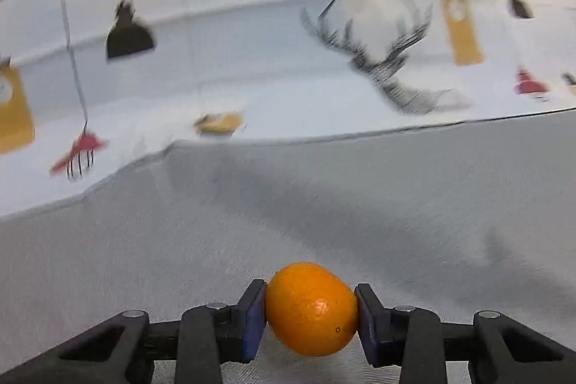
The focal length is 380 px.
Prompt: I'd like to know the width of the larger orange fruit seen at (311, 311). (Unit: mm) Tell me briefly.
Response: The larger orange fruit seen at (311, 311) measures 33 mm across.

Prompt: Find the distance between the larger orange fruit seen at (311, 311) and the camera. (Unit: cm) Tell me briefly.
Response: The camera sees the larger orange fruit seen at (311, 311) at a depth of 11.4 cm.

